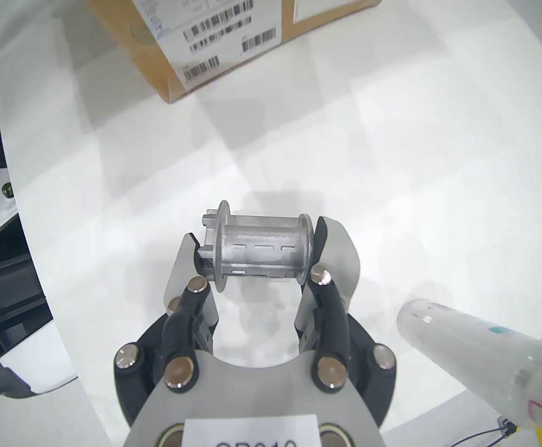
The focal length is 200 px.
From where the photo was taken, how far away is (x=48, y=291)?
0.637 ft

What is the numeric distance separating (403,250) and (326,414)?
15.6cm

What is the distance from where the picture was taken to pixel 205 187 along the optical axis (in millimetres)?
187

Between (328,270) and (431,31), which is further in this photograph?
(431,31)

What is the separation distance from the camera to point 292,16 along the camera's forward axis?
160mm

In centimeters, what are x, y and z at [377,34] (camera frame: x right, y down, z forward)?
(10.8, -18.2, 18.3)

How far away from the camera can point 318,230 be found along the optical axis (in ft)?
0.348

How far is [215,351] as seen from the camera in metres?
0.178

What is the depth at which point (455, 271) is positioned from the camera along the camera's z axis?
0.534 ft

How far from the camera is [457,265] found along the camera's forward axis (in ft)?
0.535

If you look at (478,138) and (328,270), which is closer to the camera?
(328,270)

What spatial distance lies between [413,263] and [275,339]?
0.436 feet

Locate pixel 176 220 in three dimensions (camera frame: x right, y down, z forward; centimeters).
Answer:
(-8.2, 0.1, 18.7)

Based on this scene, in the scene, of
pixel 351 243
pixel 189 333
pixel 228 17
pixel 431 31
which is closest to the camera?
pixel 189 333

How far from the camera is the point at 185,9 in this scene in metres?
0.118

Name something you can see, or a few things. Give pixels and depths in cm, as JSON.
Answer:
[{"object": "bottle", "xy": [470, 351], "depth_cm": 9.8}, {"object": "small grey metal spool", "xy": [259, 250], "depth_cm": 10.1}]

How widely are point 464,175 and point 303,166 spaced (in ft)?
0.463

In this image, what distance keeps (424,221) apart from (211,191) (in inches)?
7.36
